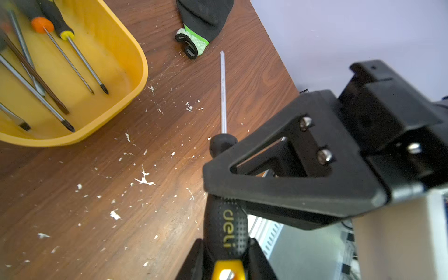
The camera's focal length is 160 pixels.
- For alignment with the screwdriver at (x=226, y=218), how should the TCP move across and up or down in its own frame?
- For a straight-on approach to the screwdriver at (x=226, y=218), shift the end effector 0.1 centimetres right and 2.2 centimetres up.
